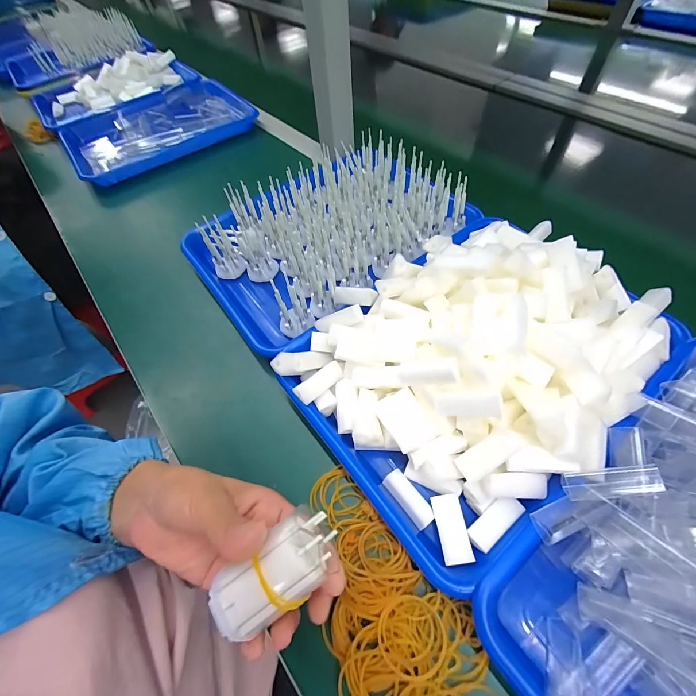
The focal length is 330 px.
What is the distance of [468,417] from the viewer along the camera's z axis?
0.236 meters

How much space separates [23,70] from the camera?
35.80 inches

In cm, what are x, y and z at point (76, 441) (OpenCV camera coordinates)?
(-22.8, 7.9, 27.4)

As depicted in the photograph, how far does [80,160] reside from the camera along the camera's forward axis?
59.8 cm

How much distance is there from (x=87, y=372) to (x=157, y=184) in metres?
0.675

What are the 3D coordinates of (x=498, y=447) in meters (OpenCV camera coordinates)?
(0.108, 0.071, 0.234)

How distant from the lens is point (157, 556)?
0.694ft

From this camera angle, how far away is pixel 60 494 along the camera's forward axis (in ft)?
0.825

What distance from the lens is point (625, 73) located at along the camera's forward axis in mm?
950

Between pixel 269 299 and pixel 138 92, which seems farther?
pixel 138 92

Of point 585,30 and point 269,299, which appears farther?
point 585,30

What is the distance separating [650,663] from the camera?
19.2 cm

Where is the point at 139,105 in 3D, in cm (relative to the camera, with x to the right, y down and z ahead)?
(-45.2, -52.5, 70.5)

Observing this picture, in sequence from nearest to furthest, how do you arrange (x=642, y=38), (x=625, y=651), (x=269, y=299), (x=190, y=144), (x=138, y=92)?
(x=625, y=651) < (x=269, y=299) < (x=190, y=144) < (x=138, y=92) < (x=642, y=38)

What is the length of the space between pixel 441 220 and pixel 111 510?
436mm

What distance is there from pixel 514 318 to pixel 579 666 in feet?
0.736

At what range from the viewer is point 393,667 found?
0.209 metres

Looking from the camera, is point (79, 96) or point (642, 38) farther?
point (642, 38)

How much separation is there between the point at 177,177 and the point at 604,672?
79.1cm

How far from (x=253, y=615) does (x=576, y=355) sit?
0.850 feet

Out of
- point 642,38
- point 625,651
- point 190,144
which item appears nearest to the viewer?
point 625,651

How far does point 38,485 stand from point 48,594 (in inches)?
4.18

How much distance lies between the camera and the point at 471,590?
217mm
